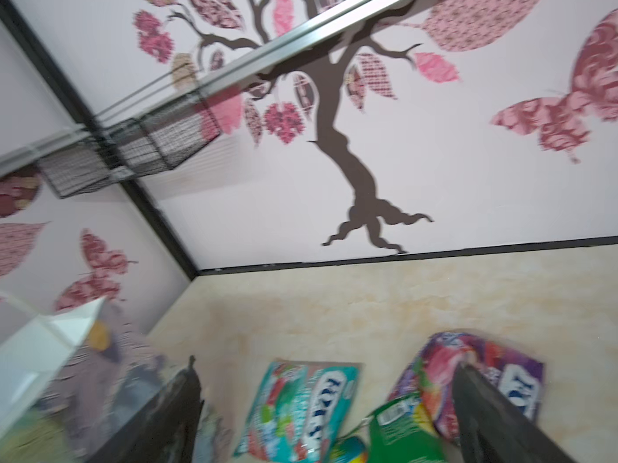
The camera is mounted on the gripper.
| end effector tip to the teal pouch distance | 13in |
